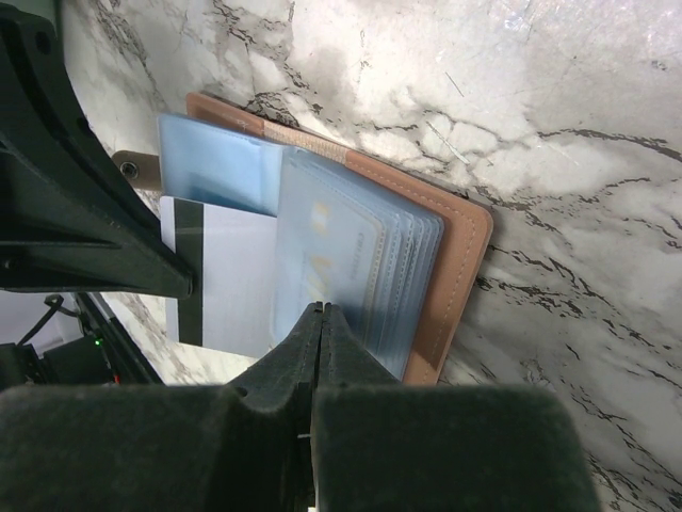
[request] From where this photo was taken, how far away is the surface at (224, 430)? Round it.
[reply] about 0.04 metres
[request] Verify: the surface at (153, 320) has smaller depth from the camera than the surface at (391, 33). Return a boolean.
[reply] false
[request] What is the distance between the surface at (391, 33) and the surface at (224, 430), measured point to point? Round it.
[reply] about 0.12 metres
